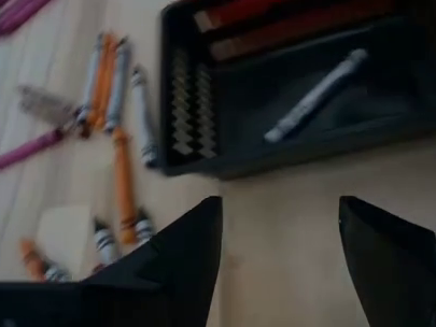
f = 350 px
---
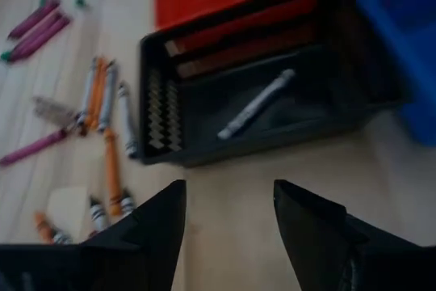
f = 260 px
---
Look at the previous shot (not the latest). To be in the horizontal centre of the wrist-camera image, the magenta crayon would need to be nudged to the right.
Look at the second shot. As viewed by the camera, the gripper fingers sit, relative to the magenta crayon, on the right.
